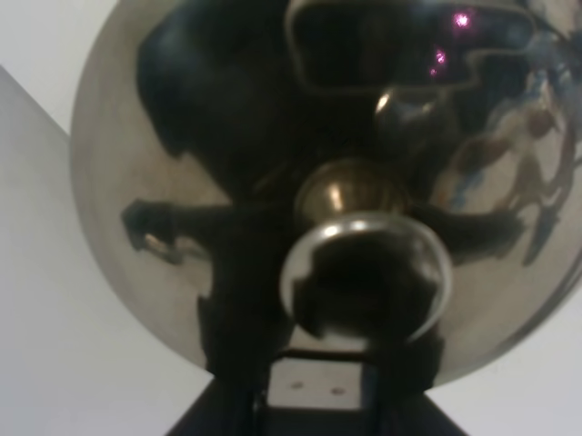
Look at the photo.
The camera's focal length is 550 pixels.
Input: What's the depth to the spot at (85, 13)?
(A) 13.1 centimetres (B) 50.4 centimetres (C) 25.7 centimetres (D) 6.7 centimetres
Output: C
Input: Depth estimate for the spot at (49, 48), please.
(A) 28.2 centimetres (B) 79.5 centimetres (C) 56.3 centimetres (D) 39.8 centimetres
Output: A
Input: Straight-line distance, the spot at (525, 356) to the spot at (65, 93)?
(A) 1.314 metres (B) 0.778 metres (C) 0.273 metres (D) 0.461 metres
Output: C
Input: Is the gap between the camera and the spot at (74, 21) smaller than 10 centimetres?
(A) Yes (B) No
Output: B
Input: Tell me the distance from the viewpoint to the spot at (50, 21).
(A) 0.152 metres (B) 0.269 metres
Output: B
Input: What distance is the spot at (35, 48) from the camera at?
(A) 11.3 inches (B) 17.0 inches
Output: A
